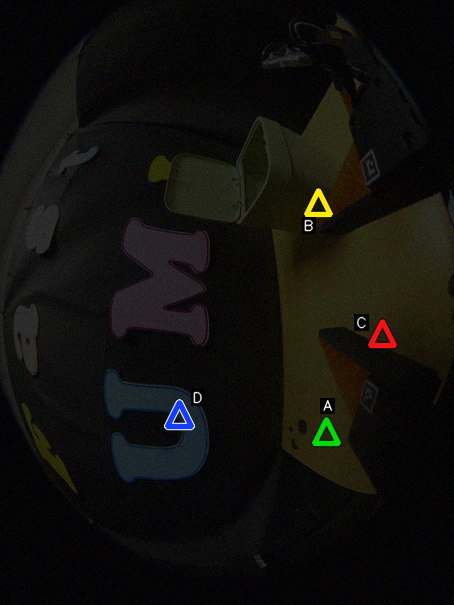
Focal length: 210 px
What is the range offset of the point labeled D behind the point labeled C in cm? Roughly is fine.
Measured from the camera, the point labeled D sits behind the point labeled C by 14 cm.
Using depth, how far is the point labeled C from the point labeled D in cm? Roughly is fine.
The distance from the point labeled C to the point labeled D is 54 cm.
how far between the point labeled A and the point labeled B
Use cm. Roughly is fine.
The point labeled B lies at a distance from the point labeled A of about 58 cm.
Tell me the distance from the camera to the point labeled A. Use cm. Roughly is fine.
The camera is separated from the point labeled A by 41 cm.
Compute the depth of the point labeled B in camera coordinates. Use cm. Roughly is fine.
As far as I can tell, the point labeled B is 33 cm from the camera.
